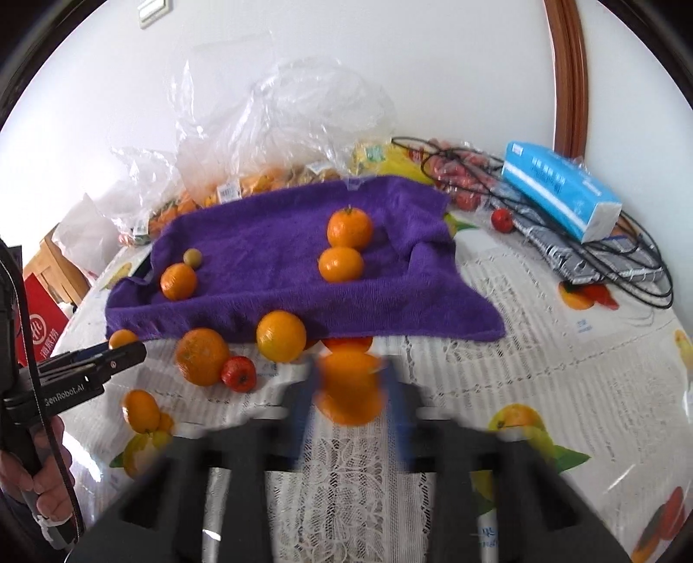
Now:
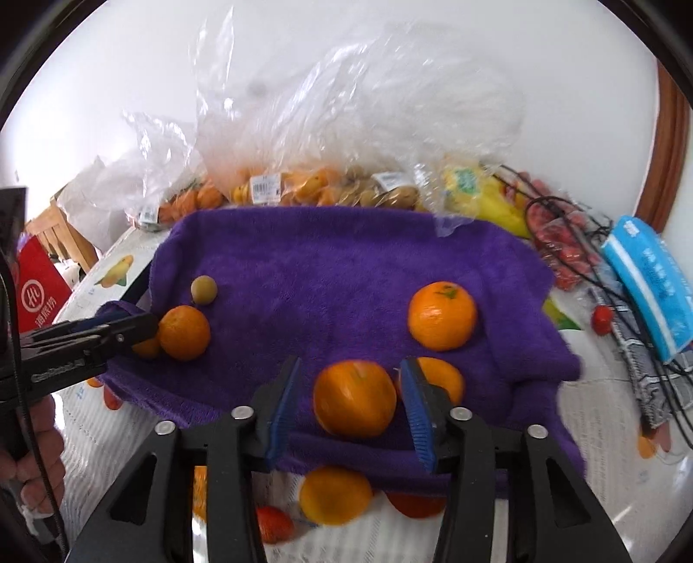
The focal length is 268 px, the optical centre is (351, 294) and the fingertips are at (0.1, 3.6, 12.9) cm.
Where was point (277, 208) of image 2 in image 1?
[239, 200]
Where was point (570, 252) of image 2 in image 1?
[464, 181]
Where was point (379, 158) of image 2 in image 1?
[307, 152]
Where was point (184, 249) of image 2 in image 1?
[174, 240]
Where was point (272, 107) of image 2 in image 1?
[226, 130]
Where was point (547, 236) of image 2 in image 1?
[444, 175]
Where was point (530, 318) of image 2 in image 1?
[411, 215]
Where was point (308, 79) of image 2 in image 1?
[247, 106]
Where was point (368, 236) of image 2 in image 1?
[305, 205]
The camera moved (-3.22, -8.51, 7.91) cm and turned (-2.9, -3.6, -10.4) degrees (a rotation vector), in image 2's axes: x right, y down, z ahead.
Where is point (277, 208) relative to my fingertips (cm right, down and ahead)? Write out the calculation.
Same point in image 1: (239, 200)
Lens distortion: too large to triangulate
Depth ≈ 25.2 cm
Right of the camera ≈ -7.4 cm
Down from the camera ≈ -8.6 cm
From the fingertips = (right, down, depth) − fingertips = (-7.4, -8.6, 25.2) − (0.1, 3.6, 12.9) = (-7.5, -12.2, 12.3) cm
If I closed now, would that point be between the fingertips? no
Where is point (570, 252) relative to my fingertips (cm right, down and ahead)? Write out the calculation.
Same point in image 1: (464, 181)
Lens distortion: too large to triangulate
Depth ≈ 19.6 cm
Right of the camera ≈ 21.6 cm
Down from the camera ≈ -4.1 cm
From the fingertips = (right, down, depth) − fingertips = (21.6, -4.1, 19.6) − (0.1, 3.6, 12.9) = (21.5, -7.7, 6.7) cm
If I closed now, would that point be between the fingertips? no
